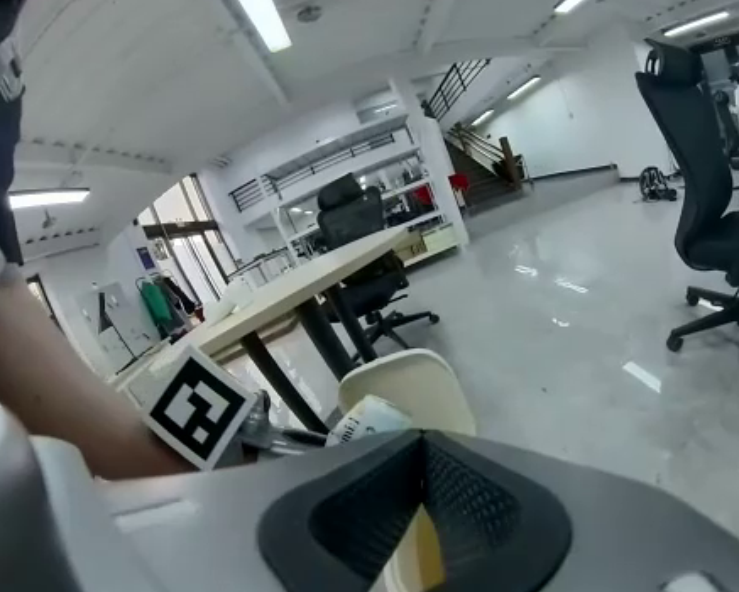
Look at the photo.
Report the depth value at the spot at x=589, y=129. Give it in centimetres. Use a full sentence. Relative to the camera, the spot at x=589, y=129 sits at a depth of 313.2 cm.
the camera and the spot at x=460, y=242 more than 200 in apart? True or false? False.
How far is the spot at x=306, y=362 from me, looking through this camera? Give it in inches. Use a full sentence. From where the picture was taken, the spot at x=306, y=362 is about 85.6 in away.
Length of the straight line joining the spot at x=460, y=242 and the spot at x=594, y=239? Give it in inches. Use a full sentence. Taking depth into account, the spot at x=460, y=242 and the spot at x=594, y=239 are 69.5 in apart.
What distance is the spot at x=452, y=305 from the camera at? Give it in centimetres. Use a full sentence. Measured from the camera, the spot at x=452, y=305 is 185.7 cm away.
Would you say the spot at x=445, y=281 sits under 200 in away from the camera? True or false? True.
